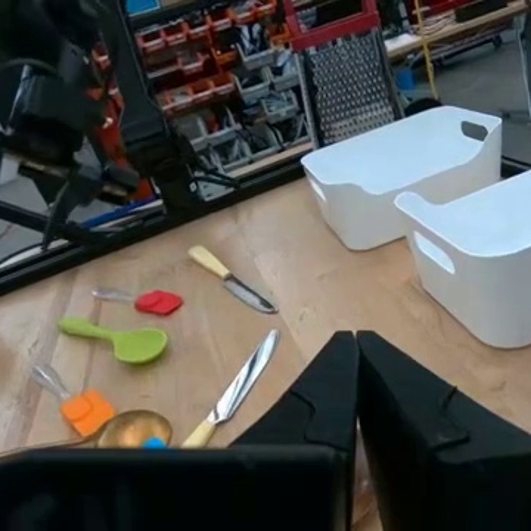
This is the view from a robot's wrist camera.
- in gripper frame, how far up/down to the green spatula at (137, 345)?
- It's 16.8 cm down in the gripper's frame.
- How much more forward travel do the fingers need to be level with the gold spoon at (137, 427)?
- Roughly 19.5 cm ahead of the tips.
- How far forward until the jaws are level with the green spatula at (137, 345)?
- 29.6 cm along the approach axis.
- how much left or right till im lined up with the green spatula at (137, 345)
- From here, 16.8 cm left.
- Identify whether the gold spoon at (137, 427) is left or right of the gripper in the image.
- Left.
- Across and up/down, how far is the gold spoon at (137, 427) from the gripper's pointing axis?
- You'd move 13.6 cm left and 17.9 cm down.
